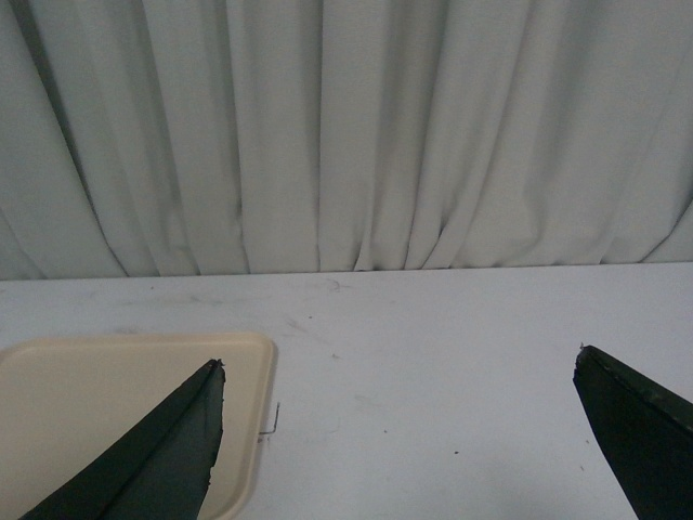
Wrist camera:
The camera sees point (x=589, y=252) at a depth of 61.9 centimetres.
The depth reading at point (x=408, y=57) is 46.1 centimetres.
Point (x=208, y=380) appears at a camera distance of 9.0 centimetres.
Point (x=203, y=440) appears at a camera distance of 8.7 centimetres.
